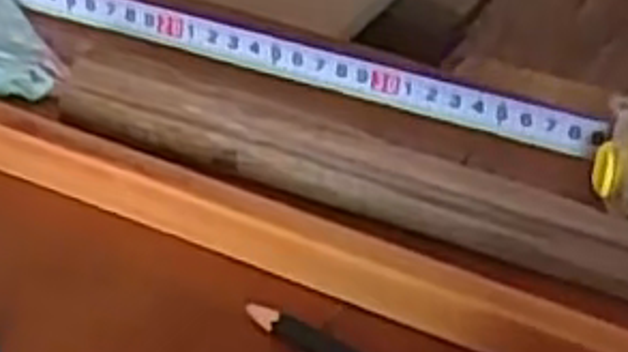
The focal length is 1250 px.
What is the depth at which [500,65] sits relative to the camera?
119.0 cm

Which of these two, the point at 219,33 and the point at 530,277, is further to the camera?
the point at 219,33

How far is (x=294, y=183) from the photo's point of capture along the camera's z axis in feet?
1.494

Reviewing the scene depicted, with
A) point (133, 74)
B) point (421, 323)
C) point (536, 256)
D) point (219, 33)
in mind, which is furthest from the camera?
point (219, 33)

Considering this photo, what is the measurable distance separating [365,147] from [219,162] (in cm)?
5.4

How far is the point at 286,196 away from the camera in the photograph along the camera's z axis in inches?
18.04

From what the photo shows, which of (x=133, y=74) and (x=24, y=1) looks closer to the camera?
(x=133, y=74)

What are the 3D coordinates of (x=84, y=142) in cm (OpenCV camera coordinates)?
(-8.0, -1.2, 43.3)

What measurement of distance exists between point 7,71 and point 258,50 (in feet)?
0.360

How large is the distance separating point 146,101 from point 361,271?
12.5 centimetres

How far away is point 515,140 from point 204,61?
0.142 metres

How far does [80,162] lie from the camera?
429 millimetres

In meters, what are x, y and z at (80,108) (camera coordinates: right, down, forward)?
(-0.090, -0.026, 0.481)

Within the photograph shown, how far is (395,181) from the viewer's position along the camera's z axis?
0.444 metres

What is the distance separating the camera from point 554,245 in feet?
1.408

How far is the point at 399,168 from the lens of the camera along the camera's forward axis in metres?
0.445

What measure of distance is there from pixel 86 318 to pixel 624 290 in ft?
0.589

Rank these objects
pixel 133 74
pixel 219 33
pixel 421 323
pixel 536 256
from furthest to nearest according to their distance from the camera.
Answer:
1. pixel 219 33
2. pixel 133 74
3. pixel 536 256
4. pixel 421 323

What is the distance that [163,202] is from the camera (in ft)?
1.374

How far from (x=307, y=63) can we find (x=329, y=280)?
158 mm

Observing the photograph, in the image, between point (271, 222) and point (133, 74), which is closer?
point (271, 222)

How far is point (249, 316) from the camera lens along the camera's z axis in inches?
15.20

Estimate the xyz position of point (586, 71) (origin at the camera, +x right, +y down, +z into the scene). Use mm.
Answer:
(278, -106, 1283)
